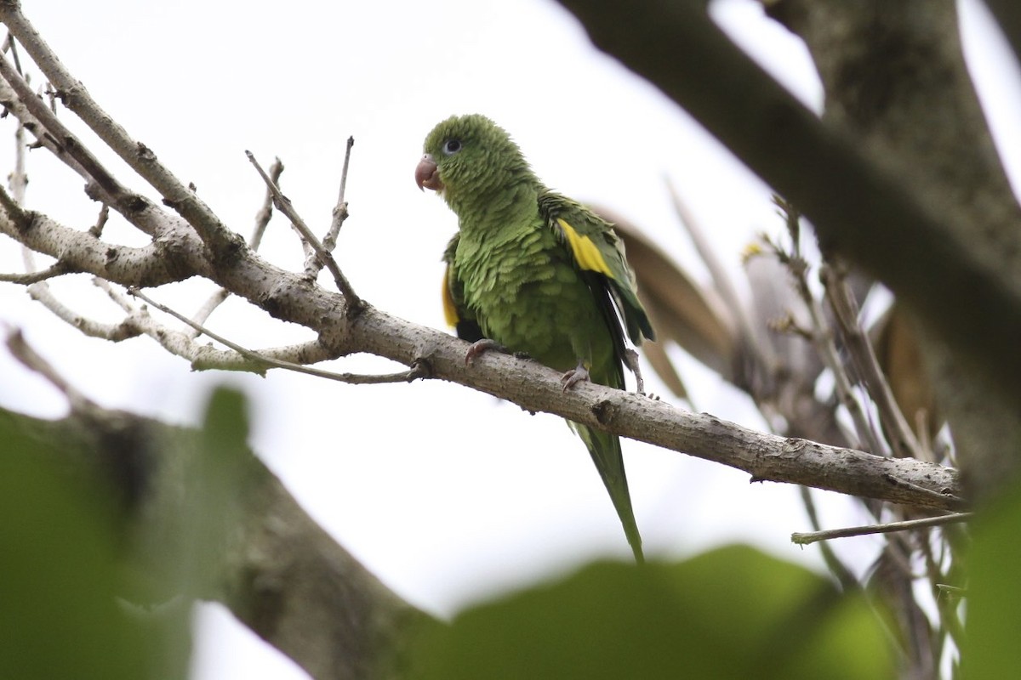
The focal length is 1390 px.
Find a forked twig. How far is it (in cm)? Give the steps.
Location: (310, 240)
Edge pixels: (247, 152), (359, 309)
Size in the image = sqrt((359 - 247)^2 + (309 - 152)^2) = 193 px
Physical size: about 7.3 cm
Depth = focal length * physical size / size in the image = 1390 * 7.3 / 193 = 52.6 cm
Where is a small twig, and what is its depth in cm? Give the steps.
Location: (287, 364)
Edge pixels: (128, 292), (425, 376)
Size in the image = sqrt((425 - 128)^2 + (376 - 292)^2) = 309 px
Physical size: about 12.0 cm
Depth = focal length * physical size / size in the image = 1390 * 12.0 / 309 = 54.0 cm
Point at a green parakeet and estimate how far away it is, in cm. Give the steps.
Location: (534, 274)
Edge pixels: (448, 118), (641, 558)
Size in the image = sqrt((641 - 448)^2 + (558 - 118)^2) = 480 px
Physical size: about 23.9 cm
Depth = focal length * physical size / size in the image = 1390 * 23.9 / 480 = 69.2 cm
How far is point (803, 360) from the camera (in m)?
0.75
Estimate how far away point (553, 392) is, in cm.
57.1
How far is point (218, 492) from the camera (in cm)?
30.2
